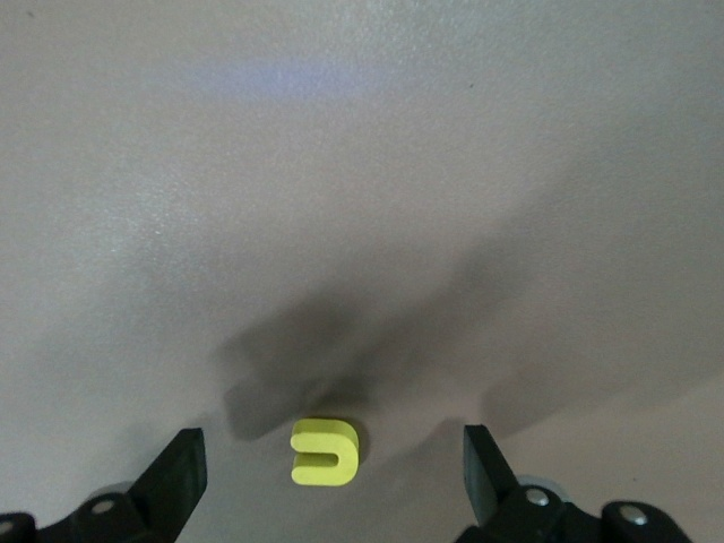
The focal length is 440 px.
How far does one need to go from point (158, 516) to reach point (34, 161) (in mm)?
112

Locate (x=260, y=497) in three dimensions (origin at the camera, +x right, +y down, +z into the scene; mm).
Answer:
(-41, 88, 171)

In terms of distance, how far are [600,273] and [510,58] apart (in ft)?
0.236

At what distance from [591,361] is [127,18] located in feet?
0.587

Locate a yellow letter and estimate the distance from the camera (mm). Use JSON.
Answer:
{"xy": [324, 450], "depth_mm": 152}

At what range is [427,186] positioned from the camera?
0.438ft

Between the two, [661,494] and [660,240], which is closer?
[660,240]

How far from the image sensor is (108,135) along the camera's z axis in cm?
13.1

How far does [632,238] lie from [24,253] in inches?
7.75

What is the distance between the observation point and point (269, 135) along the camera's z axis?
0.426ft

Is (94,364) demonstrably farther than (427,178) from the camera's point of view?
Yes

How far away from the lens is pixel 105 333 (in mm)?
151

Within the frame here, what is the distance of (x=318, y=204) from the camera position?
0.136 meters

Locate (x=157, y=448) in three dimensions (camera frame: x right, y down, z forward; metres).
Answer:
(-0.079, 0.067, 0.165)

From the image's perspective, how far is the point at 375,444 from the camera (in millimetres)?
162

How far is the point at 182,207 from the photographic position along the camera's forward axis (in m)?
0.137

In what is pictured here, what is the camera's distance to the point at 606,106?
125 millimetres
